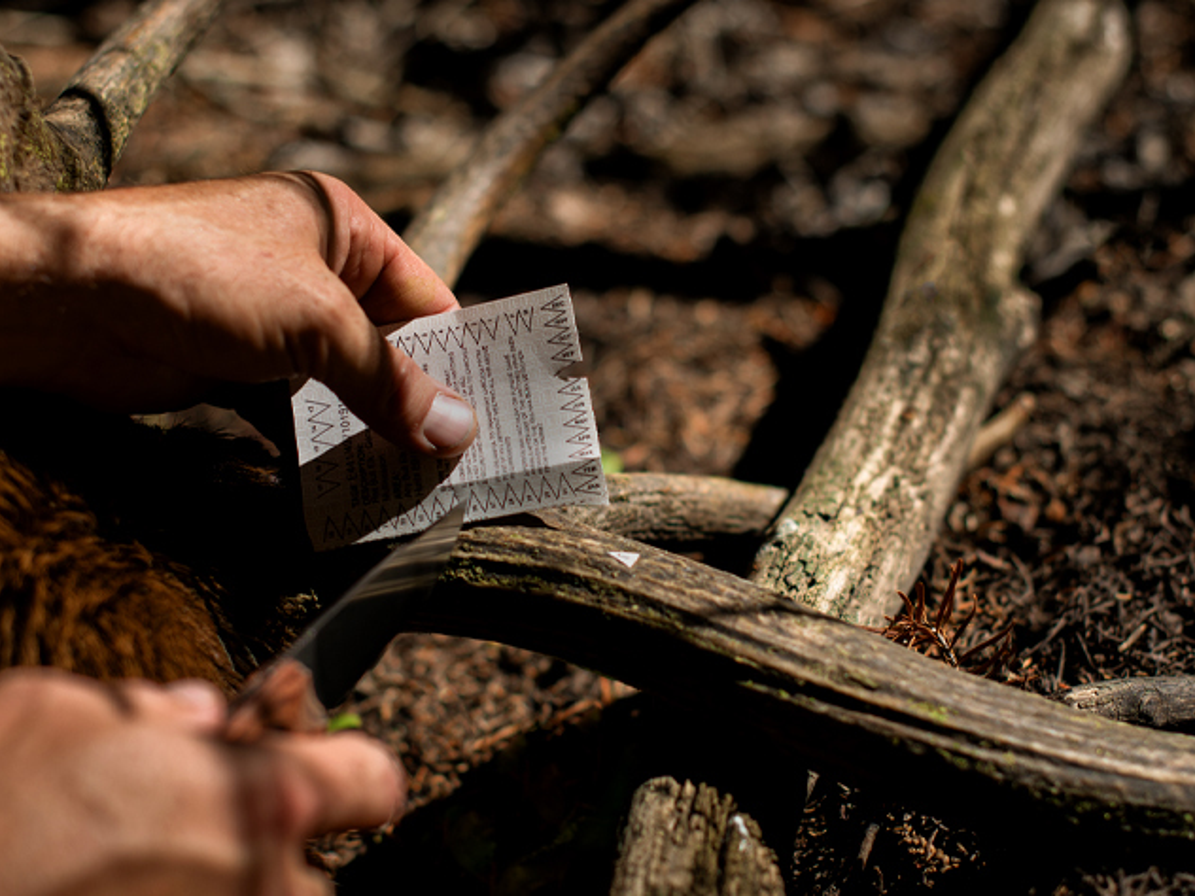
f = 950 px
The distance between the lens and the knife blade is 27.6 centimetres.
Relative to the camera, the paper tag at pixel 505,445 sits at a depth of 29.9 centimetres.
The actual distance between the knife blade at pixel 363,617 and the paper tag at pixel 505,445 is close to 6.8 centimetres.
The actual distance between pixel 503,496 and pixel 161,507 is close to 9.9 centimetres.
